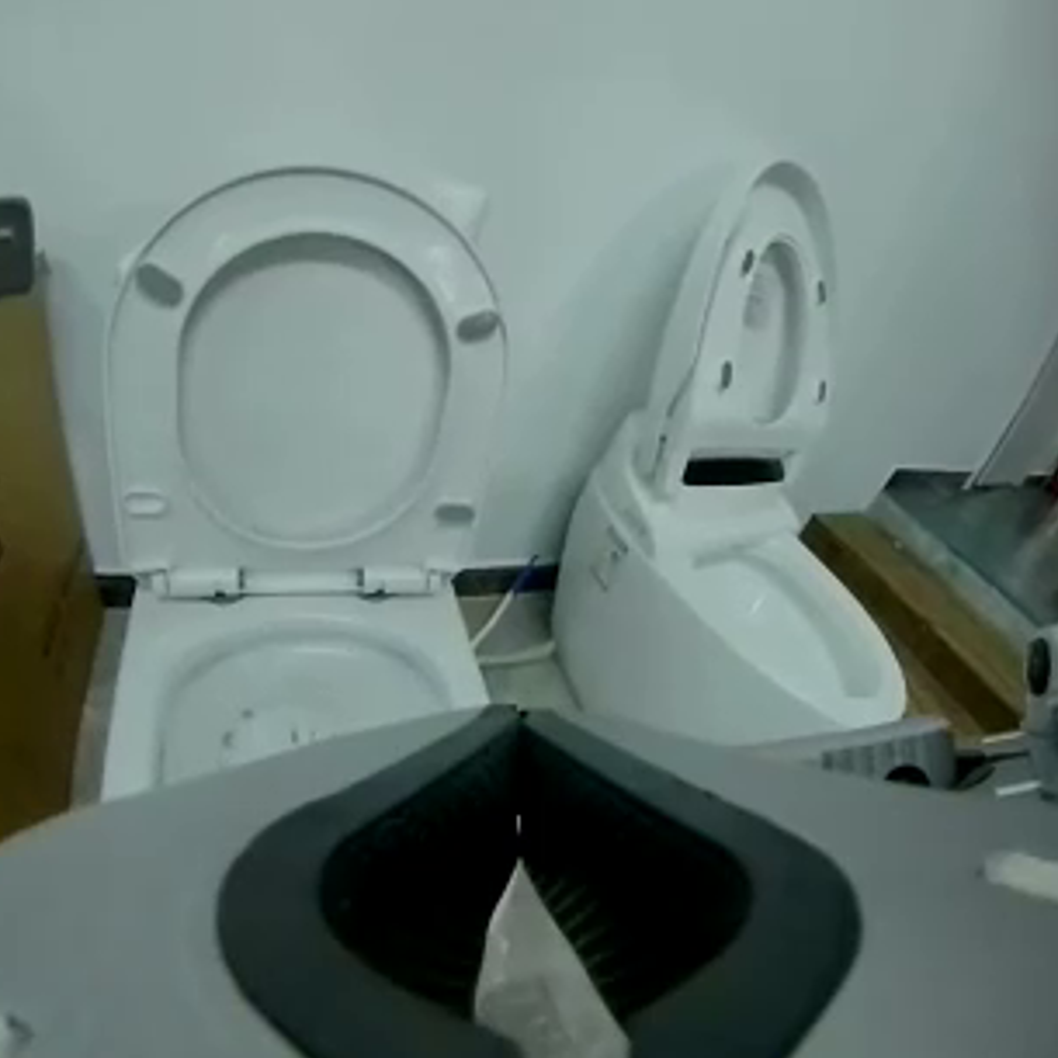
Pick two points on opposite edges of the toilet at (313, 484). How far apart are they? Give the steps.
Physical span ≈ 34.9 cm
Endpoints: (111, 482), (483, 486)
Apparent span = sqrt((483 - 111)^2 + (486 - 482)^2) = 372 px
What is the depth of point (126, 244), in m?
0.548
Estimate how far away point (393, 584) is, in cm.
55.5
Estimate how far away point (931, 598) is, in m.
1.295
